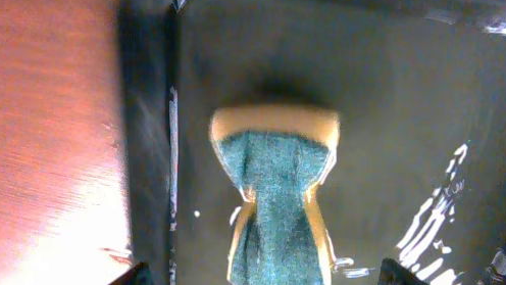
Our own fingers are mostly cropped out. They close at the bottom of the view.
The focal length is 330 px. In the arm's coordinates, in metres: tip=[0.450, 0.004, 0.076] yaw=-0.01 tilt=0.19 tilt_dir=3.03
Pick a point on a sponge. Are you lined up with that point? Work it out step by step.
Sponge: pixel (274, 140)
Where the gripper would land: (293, 180)
Offset right in the image ≈ -0.008 m
Offset up in the image ≈ 0.019 m
Image right, in the arm's axes = (cos(yaw), sin(yaw)) = (cos(-0.01), sin(-0.01)) = (1.000, -0.010)
Image up, in the arm's axes = (-sin(yaw), cos(yaw)) = (0.010, 1.000)
Move = offset right × image right + offset up × image up = -0.008 × (1.000, -0.010) + 0.019 × (0.010, 1.000) = (-0.008, 0.019) m
Target = tip + move = (0.450, 0.004) + (-0.008, 0.019) = (0.442, 0.023) m
Distance to move = √((-0.008)² + 0.019²) = 0.021 m
Lined up (within 0.02 m)? 0.021 ≥ 0.02, so no
